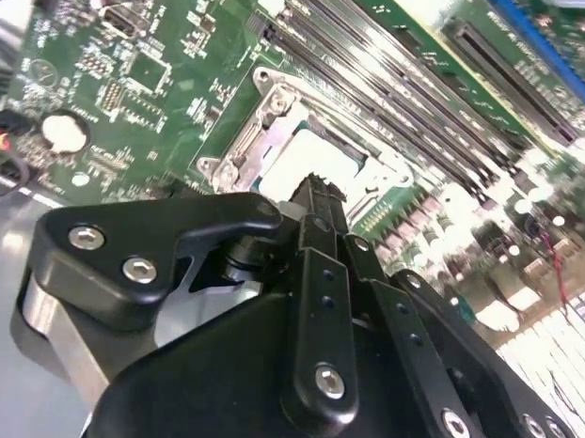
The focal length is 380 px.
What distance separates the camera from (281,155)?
0.190 meters

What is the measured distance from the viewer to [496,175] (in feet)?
0.648

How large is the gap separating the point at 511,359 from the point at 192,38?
9.92 inches

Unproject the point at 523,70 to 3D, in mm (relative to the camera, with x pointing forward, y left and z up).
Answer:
(177, -111, 72)

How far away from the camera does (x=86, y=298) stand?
66 millimetres

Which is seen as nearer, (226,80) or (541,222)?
(226,80)

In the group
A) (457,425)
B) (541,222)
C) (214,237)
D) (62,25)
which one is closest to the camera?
(457,425)

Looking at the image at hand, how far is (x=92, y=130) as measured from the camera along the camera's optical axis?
0.616ft

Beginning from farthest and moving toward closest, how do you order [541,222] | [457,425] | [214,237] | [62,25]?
[541,222], [62,25], [214,237], [457,425]

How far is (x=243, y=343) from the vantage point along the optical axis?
7.0 centimetres

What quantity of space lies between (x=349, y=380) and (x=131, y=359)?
3.8 centimetres

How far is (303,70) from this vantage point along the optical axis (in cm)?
17.4

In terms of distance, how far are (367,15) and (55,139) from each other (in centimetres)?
16.0

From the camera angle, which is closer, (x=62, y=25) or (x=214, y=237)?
(x=214, y=237)

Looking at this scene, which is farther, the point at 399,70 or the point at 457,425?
the point at 399,70

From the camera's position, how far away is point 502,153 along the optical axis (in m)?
0.197

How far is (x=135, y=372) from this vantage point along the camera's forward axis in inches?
2.23

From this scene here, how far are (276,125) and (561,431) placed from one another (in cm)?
15.2

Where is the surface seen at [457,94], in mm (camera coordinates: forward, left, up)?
(181, -80, 61)

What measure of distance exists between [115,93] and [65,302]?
5.55 inches

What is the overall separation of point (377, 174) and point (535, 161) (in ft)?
0.294

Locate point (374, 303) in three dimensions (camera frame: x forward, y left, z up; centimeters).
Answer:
(9.3, -2.0, -2.1)

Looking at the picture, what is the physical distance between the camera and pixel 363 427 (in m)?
0.065
